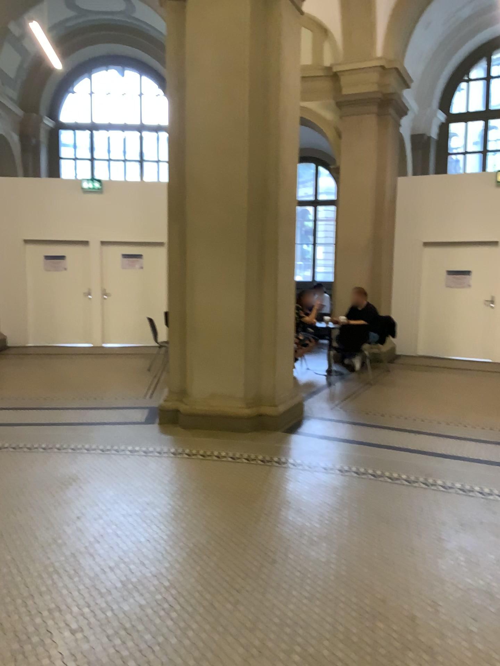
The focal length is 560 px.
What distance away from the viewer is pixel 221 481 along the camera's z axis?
3.95 m

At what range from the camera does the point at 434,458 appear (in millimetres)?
4523

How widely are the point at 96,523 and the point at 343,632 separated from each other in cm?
162

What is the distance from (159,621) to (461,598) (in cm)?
139

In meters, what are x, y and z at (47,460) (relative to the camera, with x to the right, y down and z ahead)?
(-1.58, 1.00, 4.32)

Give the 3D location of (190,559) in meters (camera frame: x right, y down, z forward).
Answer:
(-0.32, 1.19, 2.90)

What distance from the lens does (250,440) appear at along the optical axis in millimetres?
4934

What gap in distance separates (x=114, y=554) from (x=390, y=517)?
5.41 ft

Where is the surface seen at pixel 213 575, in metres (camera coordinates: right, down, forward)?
(-0.19, 1.21, 2.76)

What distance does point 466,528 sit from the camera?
3.31m

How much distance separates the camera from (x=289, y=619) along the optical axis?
243 centimetres

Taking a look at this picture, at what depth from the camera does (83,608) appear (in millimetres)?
2475

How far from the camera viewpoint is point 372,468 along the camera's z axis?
168 inches

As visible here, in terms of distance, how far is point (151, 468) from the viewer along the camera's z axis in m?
4.18

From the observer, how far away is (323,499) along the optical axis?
368 cm
